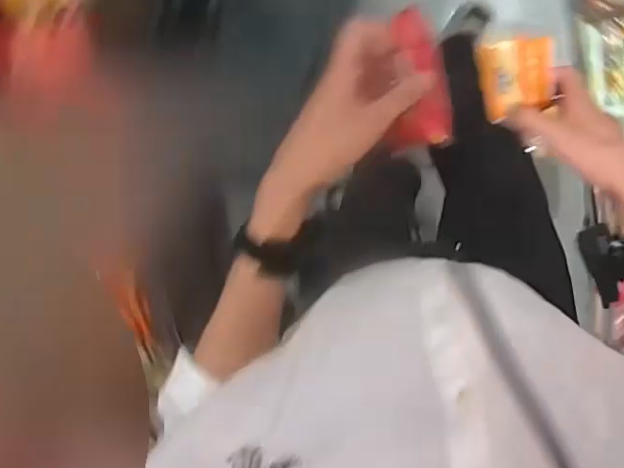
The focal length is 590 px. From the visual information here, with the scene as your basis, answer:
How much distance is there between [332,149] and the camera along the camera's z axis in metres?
0.460

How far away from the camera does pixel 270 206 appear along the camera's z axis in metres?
0.468

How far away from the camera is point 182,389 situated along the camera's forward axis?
19.18 inches

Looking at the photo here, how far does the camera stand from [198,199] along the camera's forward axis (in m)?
1.240

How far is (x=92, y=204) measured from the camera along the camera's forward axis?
3.063 ft

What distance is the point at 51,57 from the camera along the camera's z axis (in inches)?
33.43

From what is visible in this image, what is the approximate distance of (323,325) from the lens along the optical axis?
41.6cm

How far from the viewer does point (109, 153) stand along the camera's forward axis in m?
0.946
